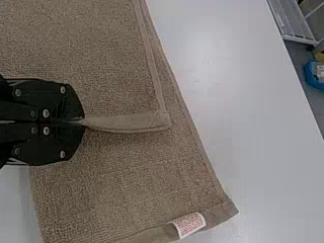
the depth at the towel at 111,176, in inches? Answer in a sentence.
The towel at 111,176 lies at roughly 8.4in from the camera.
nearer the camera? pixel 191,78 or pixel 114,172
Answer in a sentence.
Pixel 191,78 and pixel 114,172 differ in depth, and the closer of them is pixel 114,172.
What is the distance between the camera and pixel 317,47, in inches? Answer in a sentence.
Along the camera's viewing axis, pixel 317,47 is 75.9in out.
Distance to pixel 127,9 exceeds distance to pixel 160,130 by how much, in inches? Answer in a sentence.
Pixel 127,9 is more remote from the camera than pixel 160,130 by 1.9in.
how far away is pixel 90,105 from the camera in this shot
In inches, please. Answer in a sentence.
In this image, the depth of pixel 90,105 is roughly 9.0in.
